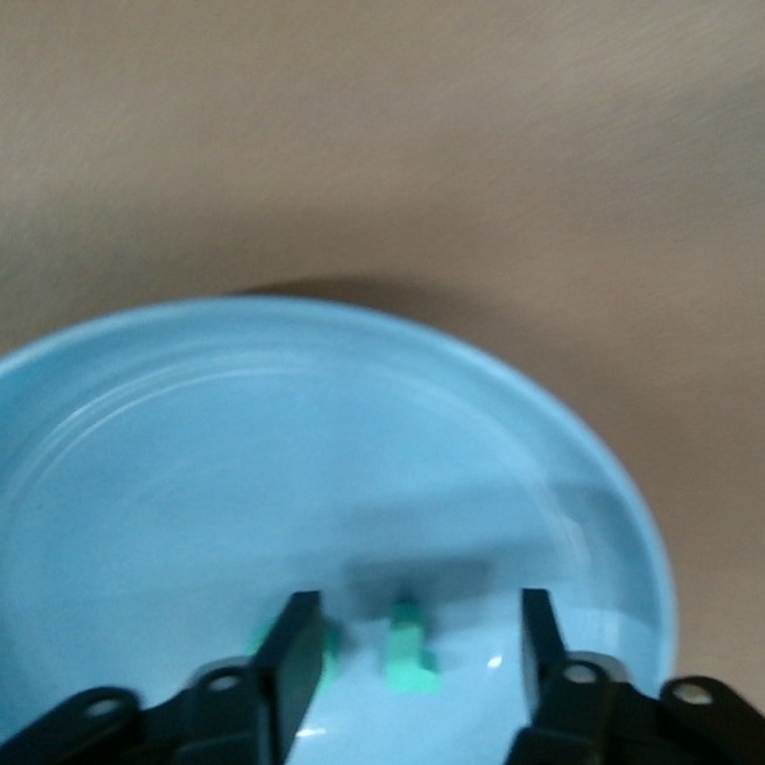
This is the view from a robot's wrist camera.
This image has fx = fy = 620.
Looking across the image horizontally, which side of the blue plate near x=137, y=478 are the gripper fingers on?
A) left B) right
B
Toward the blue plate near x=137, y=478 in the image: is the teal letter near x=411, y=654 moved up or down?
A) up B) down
A
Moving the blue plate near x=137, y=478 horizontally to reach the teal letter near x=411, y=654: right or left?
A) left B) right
B
